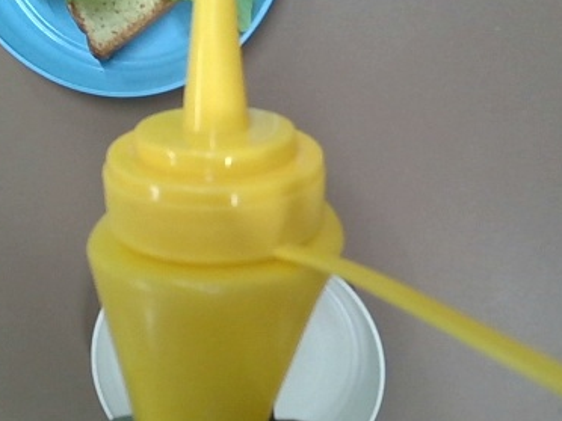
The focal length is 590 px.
[INFO] further back: the spot at column 62, row 403 or the spot at column 109, row 260: the spot at column 62, row 403
[INFO] camera distance the spot at column 56, row 341 minus the spot at column 135, row 227: 33.2 cm
[INFO] distance from camera to the spot at column 485, row 142: 36.7 cm
[INFO] the spot at column 231, row 0 or the spot at column 129, row 122 in front: the spot at column 231, row 0
